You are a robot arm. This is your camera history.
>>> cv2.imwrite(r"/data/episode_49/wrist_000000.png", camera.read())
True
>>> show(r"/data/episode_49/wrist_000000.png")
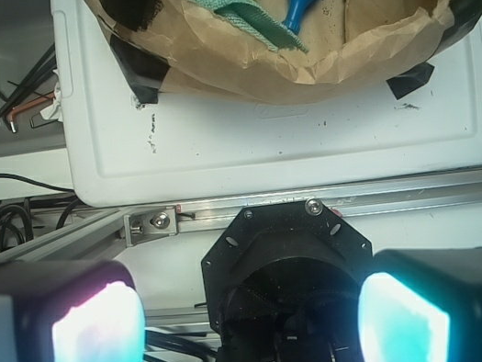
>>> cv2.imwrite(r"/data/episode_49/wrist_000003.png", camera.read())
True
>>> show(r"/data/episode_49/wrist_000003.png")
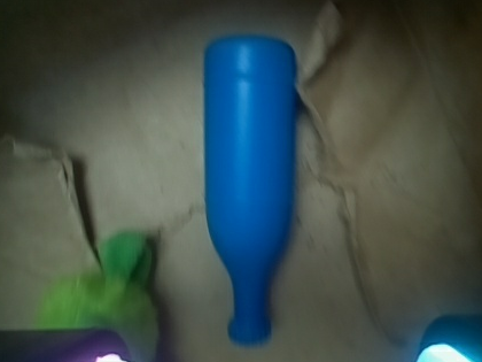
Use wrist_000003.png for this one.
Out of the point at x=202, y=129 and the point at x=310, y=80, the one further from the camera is the point at x=202, y=129.
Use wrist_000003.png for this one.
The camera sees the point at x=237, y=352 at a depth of 15 cm.
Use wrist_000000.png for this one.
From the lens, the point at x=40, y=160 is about 32 cm away.
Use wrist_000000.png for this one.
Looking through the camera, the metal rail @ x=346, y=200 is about 28 cm away.
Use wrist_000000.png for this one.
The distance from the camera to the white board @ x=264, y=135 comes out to 29 cm.
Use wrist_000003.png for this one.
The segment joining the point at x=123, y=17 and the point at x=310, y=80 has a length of 8 cm.
